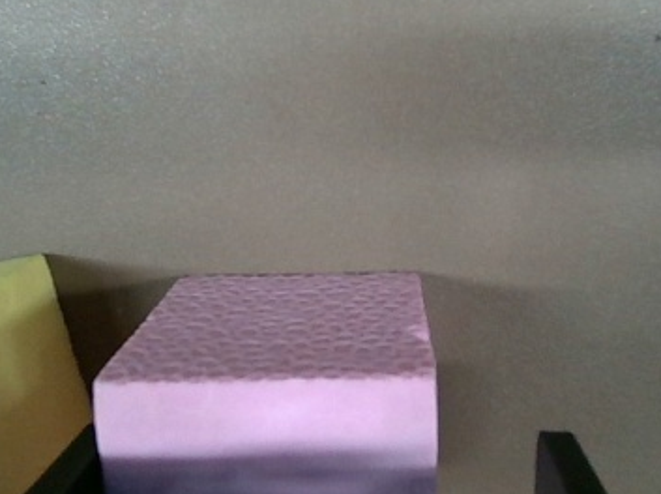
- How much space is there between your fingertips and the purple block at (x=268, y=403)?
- roughly 4.7 centimeters
